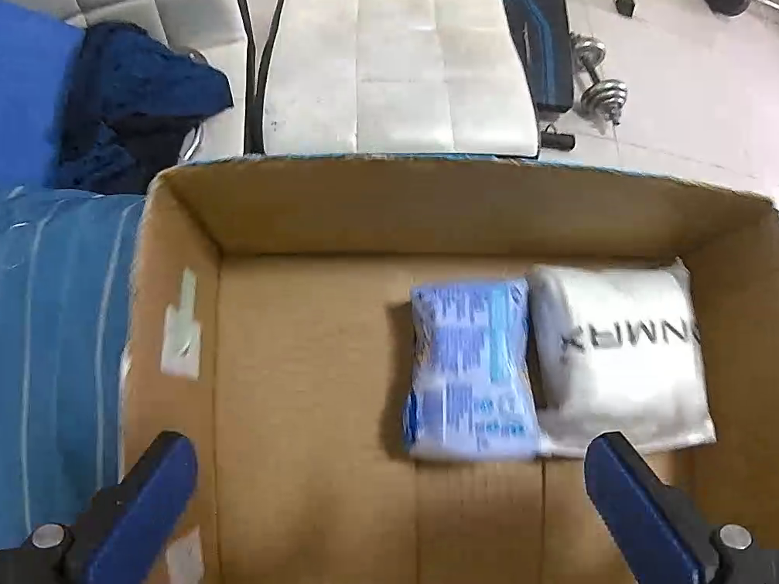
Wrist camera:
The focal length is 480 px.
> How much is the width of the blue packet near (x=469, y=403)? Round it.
6 cm.
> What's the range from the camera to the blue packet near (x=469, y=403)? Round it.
22 cm.
